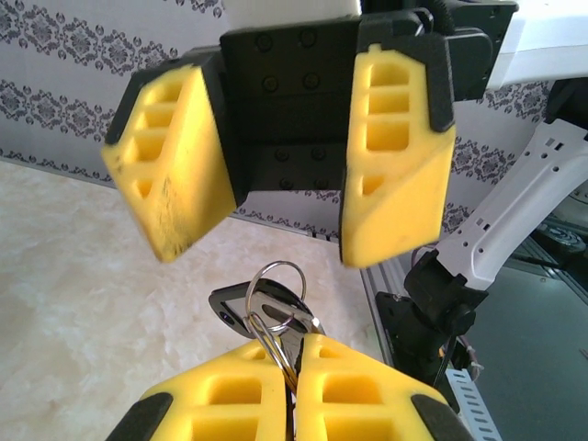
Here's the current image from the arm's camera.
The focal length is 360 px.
From the spot at <441, 251>, how far is the spot at <20, 411> in cm? No need to be exact.

It's about 46 centimeters.

which is nearer, the spot at <515, 277> or the spot at <418, 347>

The closer one is the spot at <418, 347>.

Give me the depth of the spot at <260, 172>. Give it in cm. No need to be exact.

The depth is 16 centimeters.

need distance the spot at <260, 172> to the spot at <231, 276>
Give it in cm. No need to be exact.

That's roughly 39 centimeters.

Calculate the distance from the spot at <203, 328> to the spot at <418, 347>. Give it in cm. No need to be exact.

Approximately 28 centimeters.

Answer this for the image: the spot at <441, 251> closer to the camera than the spot at <231, 276>? (yes/no)

yes

